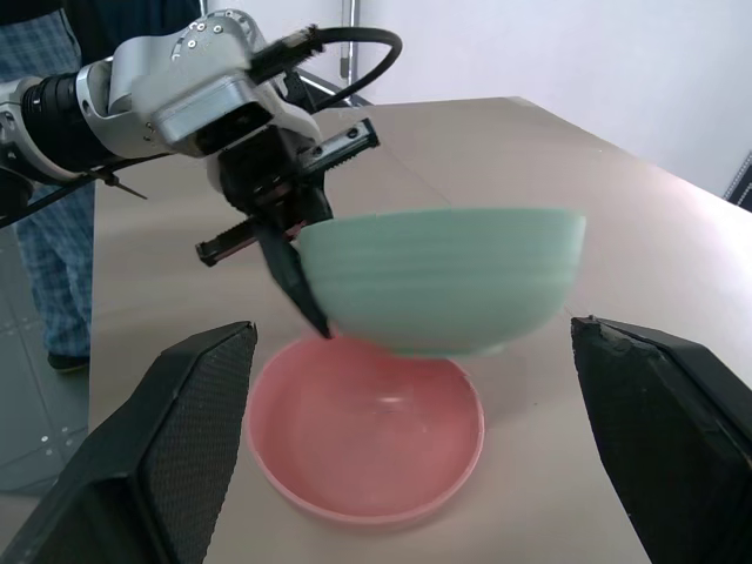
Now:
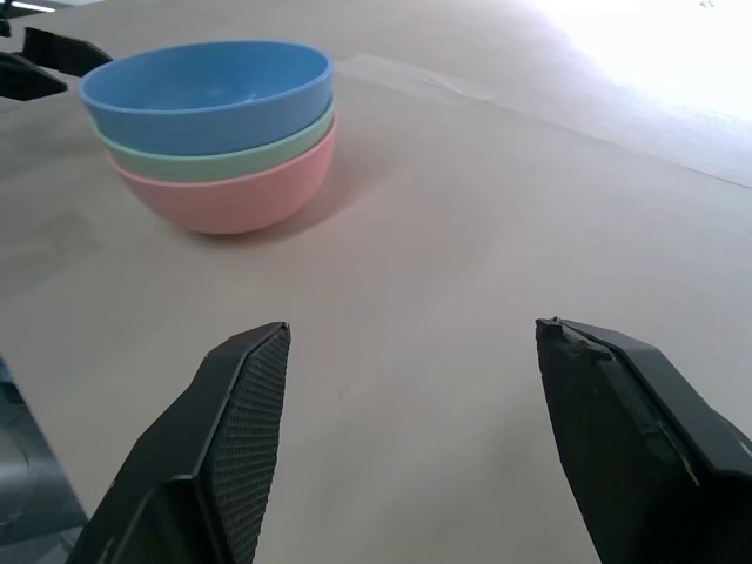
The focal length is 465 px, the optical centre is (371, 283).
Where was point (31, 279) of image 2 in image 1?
hidden
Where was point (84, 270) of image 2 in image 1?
hidden
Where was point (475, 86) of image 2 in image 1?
hidden
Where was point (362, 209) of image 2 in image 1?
[481, 518]
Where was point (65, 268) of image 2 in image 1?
hidden
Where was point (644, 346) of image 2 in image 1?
on the gripper
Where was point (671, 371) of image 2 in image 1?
on the gripper
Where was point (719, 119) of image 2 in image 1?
out of view
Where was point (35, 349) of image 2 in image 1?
out of view
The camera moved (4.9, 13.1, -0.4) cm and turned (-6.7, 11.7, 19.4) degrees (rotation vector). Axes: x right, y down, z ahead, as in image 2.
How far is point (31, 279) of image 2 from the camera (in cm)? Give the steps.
In image 1: hidden, so can't triangulate
Estimated depth ~ 26.1 cm
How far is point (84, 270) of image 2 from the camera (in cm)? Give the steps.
In image 1: hidden, so can't triangulate
Estimated depth ~ 26.3 cm
